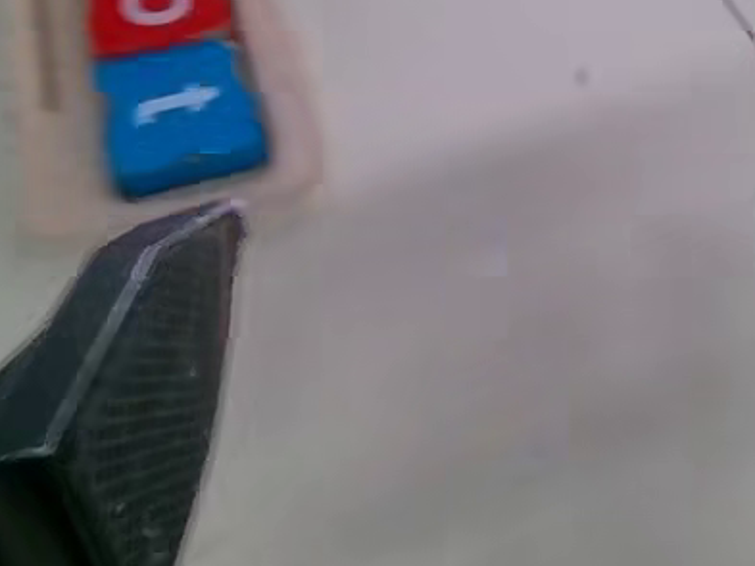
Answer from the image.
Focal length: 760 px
(1) Would you mind estimating how wide the blue block @ 183,125 is?
Solution: 1.3 in.
(2) Tell me the distance from the viewpoint to the blue block @ 183,125.
Solution: 6.5 in.
(3) Guess how far the wooden tray @ 68,198 is from the lens.
Solution: 6.4 in.
